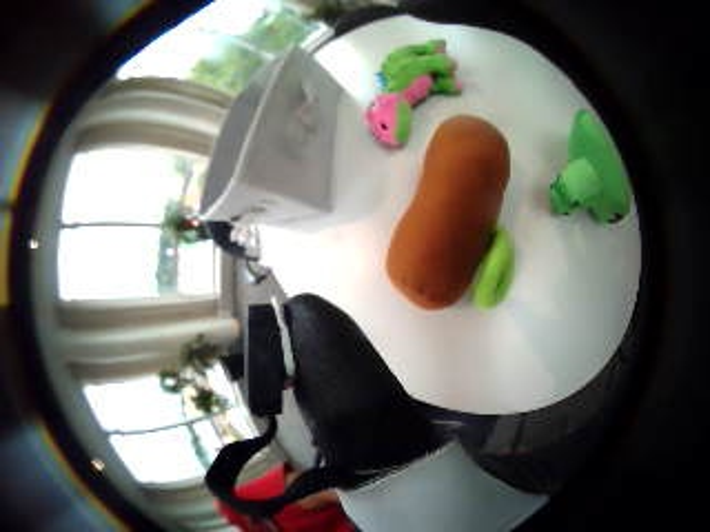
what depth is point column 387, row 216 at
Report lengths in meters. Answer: Around 0.21 m.
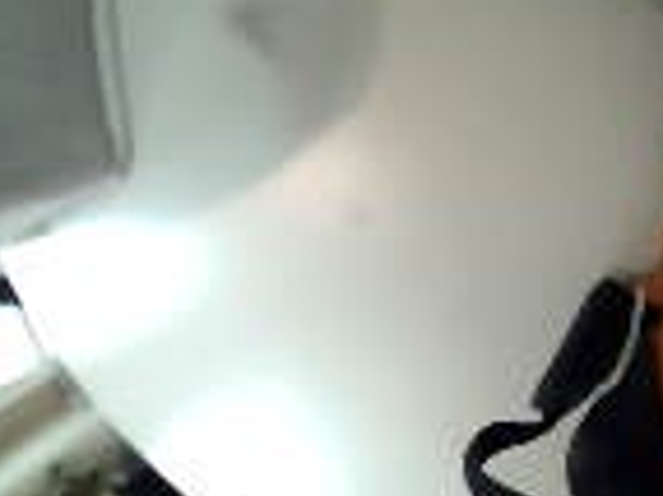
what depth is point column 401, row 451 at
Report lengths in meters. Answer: Around 0.11 m.
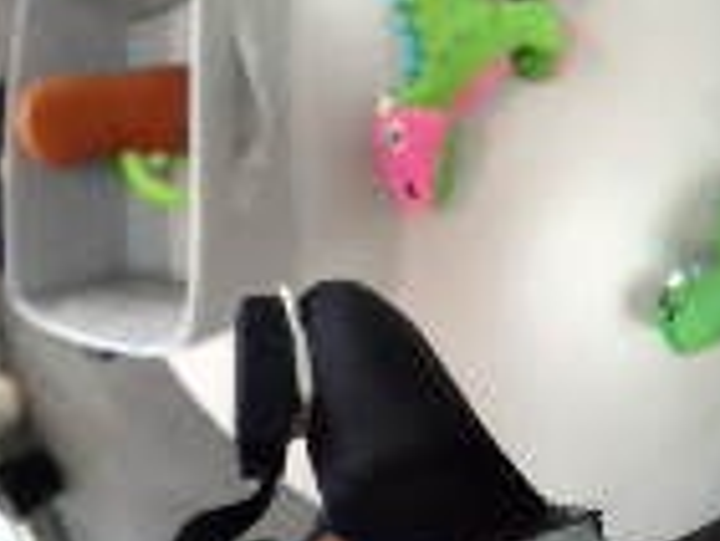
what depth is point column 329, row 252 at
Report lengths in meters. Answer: Around 0.36 m.
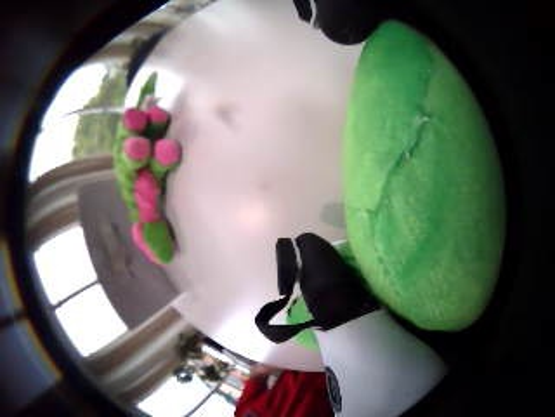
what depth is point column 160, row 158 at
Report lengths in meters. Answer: Around 0.12 m.
